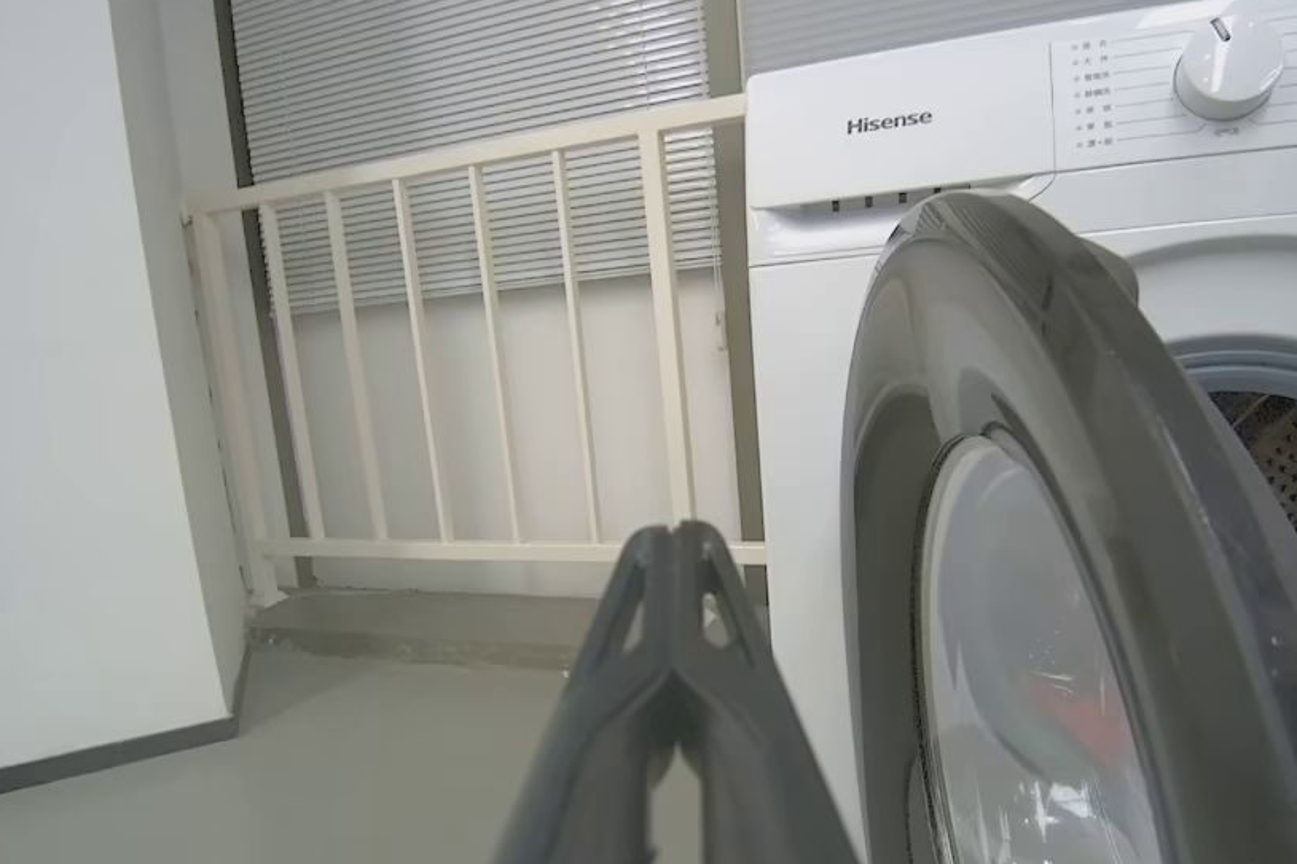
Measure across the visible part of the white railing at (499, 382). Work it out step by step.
Real span ≈ 67.5 cm
Edges: (464, 144), (527, 561)
Apparent span = √((527 - 464)² + (561 - 144)²) = 422 px
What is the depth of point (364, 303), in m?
1.35
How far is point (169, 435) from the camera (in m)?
1.15
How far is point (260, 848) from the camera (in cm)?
92.5
